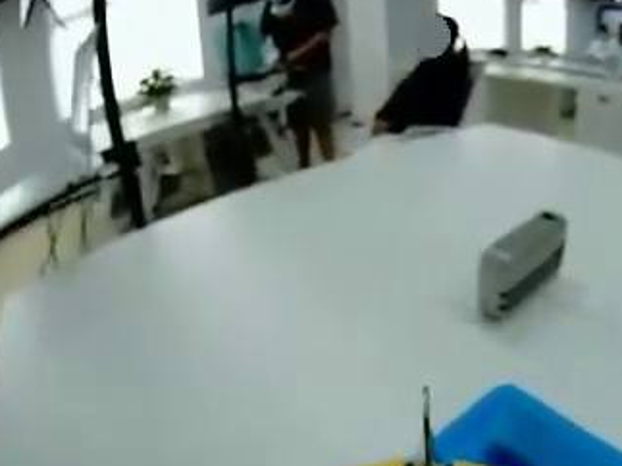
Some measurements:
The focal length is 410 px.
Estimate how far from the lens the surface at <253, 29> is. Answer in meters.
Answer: I'd say 1.543 meters.
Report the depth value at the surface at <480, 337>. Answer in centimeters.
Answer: I'd estimate 31.5 centimeters.
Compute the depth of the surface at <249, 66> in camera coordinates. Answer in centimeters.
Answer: Roughly 161.4 centimeters from the viewpoint.
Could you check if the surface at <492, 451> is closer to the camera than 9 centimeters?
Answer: No.
